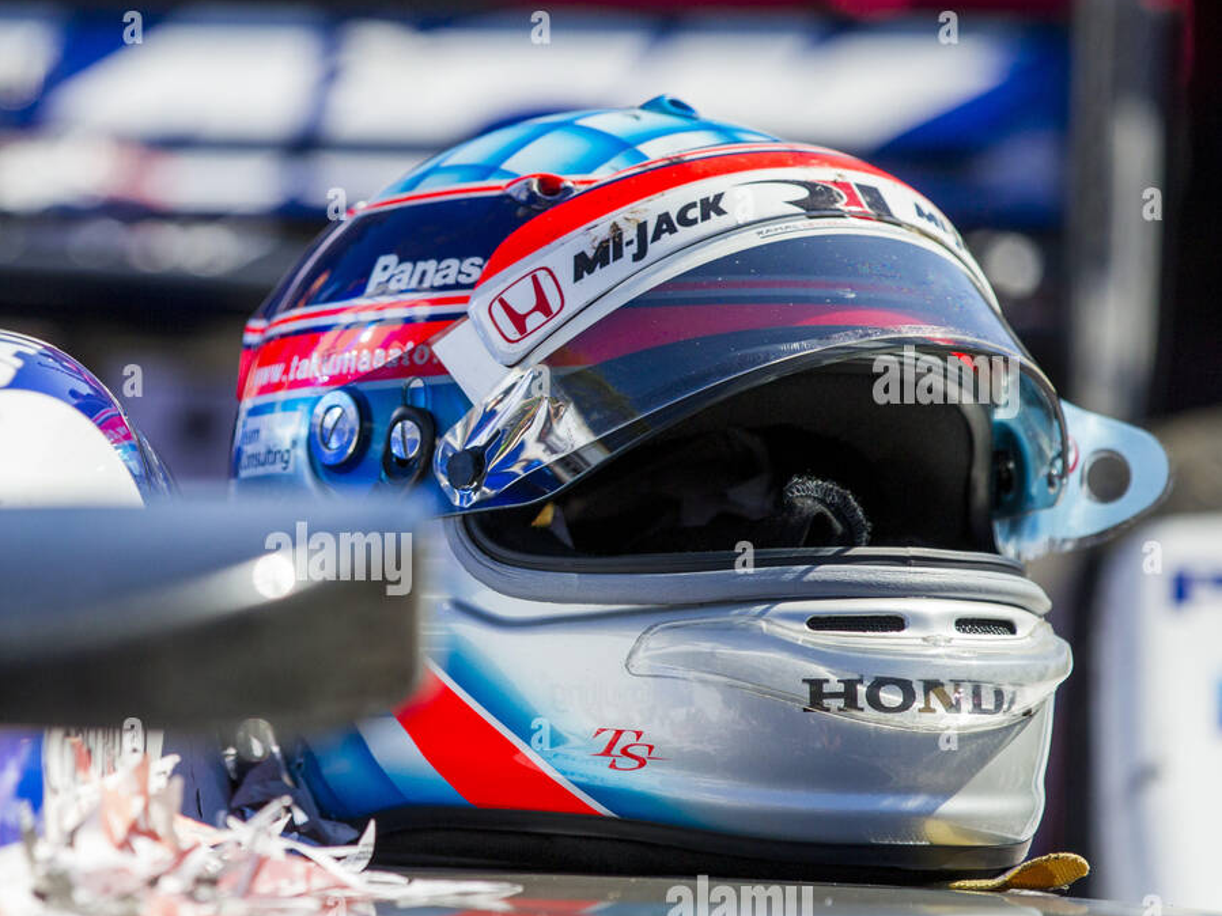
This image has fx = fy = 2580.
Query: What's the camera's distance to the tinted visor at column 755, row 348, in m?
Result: 0.897 m
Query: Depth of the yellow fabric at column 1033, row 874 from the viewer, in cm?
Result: 94.2 cm
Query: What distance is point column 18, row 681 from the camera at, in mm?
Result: 527 mm
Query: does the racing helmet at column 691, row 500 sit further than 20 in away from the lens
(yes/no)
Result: Yes
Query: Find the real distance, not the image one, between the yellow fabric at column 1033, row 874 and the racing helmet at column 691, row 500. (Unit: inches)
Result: 7.5 in
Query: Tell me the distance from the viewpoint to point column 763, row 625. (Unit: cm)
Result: 89.7 cm
